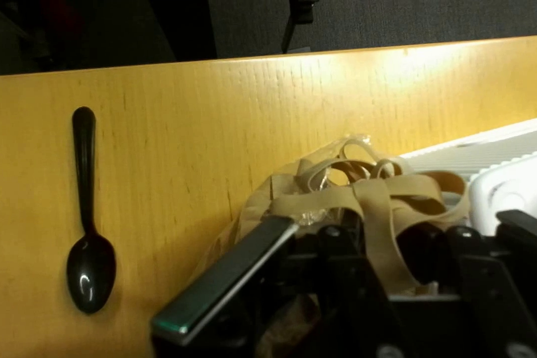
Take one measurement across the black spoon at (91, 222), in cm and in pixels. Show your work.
Actual size: about 16.1 cm
Edge pixels: (91, 110), (91, 313)
Apparent size = 313 - 110 = 203 px
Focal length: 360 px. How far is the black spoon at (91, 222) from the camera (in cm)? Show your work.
Distance = focal length * actual size / apparent size = 360 * 16.1 / 203 = 28.6 cm
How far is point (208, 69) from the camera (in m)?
0.317
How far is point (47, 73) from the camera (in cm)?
29.6
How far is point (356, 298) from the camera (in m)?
0.086
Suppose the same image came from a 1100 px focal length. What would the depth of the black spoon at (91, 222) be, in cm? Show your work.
Distance = focal length * actual size / apparent size = 1100 * 16.1 / 203 = 87.2 cm
